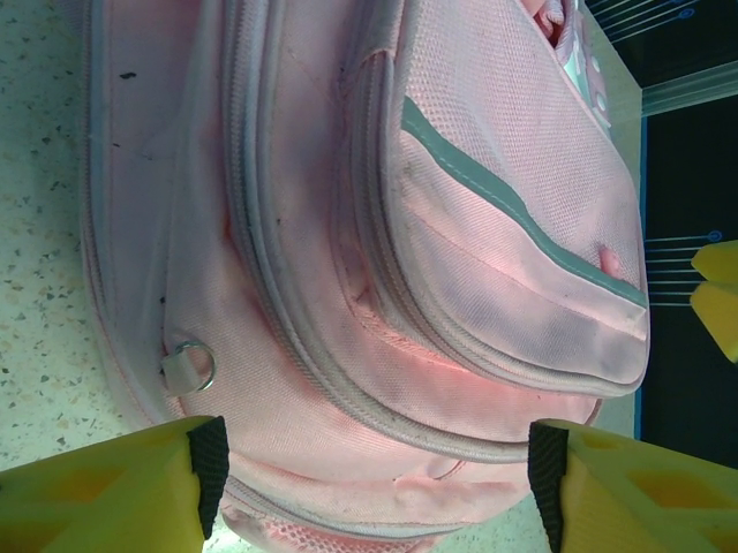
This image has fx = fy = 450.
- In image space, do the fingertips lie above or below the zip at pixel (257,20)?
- In the shot, the fingertips are below the zip at pixel (257,20).
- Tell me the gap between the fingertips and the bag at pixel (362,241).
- Estimated at 5.3 cm.
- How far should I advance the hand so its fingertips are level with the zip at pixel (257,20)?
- About 6.4 cm along the axis.
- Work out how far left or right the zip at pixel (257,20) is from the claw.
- Probably 3.1 cm left.
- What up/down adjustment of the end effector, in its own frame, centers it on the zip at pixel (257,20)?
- Approximately 7.9 cm up.
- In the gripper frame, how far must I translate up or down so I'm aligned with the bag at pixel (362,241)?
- Go 2.5 cm up.
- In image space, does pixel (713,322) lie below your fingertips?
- No.
